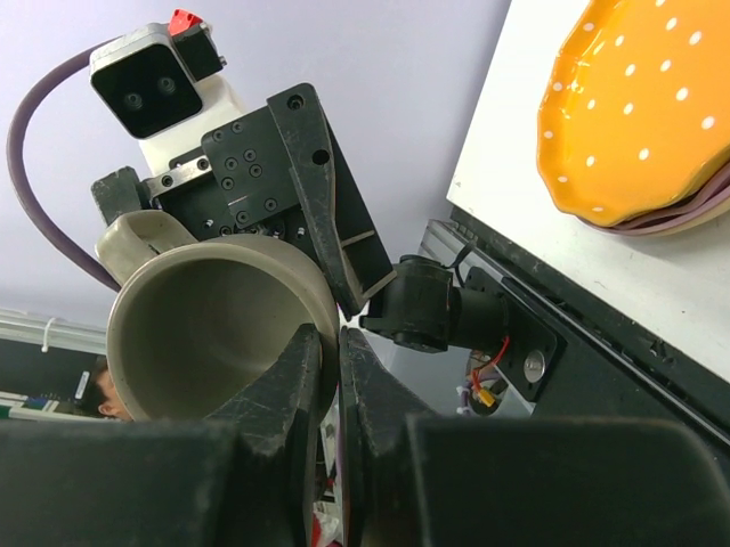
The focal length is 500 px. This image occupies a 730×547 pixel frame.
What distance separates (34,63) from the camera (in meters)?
0.61

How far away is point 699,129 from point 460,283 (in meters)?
0.36

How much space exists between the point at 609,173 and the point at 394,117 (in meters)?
0.42

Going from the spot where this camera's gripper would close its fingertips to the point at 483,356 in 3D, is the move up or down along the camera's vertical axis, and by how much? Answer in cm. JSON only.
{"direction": "down", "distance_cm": 7.4}

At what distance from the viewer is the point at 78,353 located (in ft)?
2.80

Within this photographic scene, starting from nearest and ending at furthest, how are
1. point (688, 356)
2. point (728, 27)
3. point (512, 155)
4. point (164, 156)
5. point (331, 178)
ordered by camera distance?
1. point (331, 178)
2. point (164, 156)
3. point (728, 27)
4. point (688, 356)
5. point (512, 155)

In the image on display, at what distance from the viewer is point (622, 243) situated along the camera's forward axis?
1.332 feet

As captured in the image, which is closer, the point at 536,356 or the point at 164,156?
the point at 164,156

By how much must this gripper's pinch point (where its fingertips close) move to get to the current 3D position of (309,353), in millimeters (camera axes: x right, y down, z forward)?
(-2, 1, -33)

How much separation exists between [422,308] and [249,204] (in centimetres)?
26.8

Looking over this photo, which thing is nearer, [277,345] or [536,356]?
[277,345]

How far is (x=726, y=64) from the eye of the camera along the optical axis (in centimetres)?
29.2

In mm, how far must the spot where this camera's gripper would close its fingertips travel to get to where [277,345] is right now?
29

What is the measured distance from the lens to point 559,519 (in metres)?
0.03

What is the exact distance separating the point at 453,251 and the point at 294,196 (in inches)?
18.98

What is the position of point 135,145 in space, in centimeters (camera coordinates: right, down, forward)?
(-32.1, -18.0, 67.3)

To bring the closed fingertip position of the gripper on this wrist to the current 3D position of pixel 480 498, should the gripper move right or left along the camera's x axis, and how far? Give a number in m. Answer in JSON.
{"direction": "right", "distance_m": 0.018}

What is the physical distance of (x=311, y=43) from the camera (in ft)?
2.21

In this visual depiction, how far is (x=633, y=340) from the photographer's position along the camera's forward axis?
37.9 centimetres

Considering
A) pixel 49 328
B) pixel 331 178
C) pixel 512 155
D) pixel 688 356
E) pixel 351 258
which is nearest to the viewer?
pixel 331 178

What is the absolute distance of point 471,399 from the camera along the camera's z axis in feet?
1.85

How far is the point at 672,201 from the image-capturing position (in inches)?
11.65

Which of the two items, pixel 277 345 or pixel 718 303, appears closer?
pixel 277 345

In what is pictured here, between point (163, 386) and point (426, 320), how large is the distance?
1.123 feet

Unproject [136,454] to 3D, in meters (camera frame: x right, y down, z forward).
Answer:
(-0.015, 0.012, 0.031)

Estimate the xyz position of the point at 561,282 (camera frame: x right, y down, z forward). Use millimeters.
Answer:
(184, 8, 473)

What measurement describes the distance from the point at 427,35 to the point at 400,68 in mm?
57
